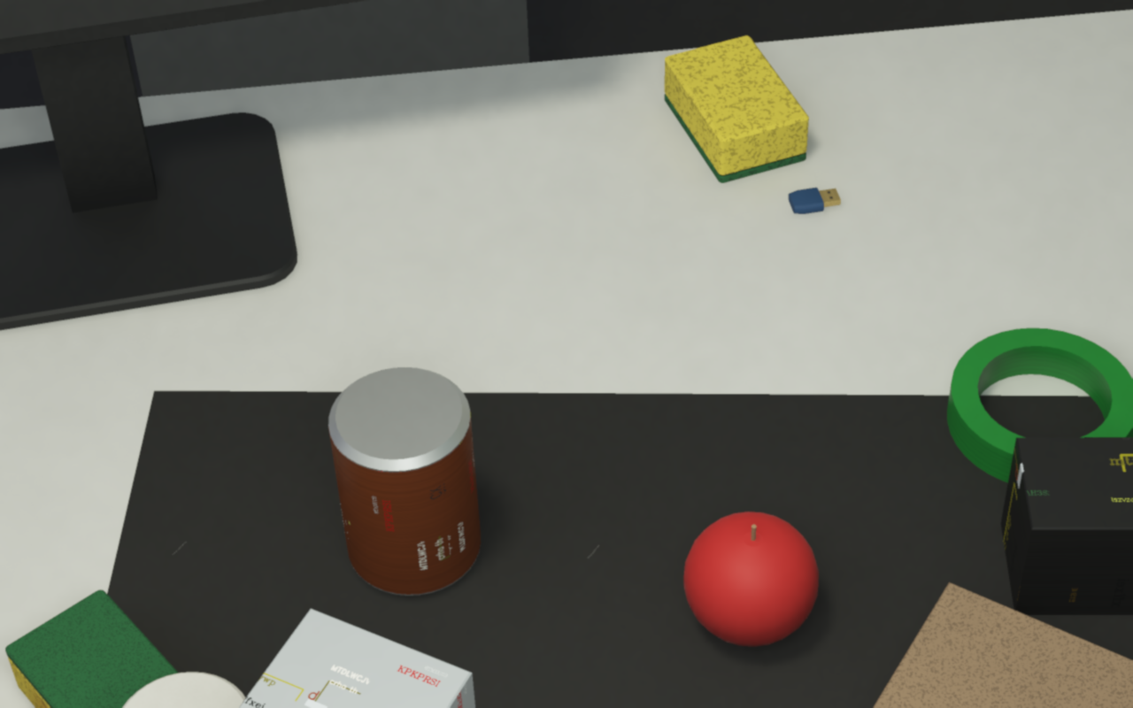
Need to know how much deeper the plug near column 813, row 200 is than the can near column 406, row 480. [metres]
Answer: 0.28 metres
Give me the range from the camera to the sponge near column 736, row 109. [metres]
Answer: 1.41 metres
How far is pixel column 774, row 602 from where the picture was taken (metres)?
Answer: 1.11 metres
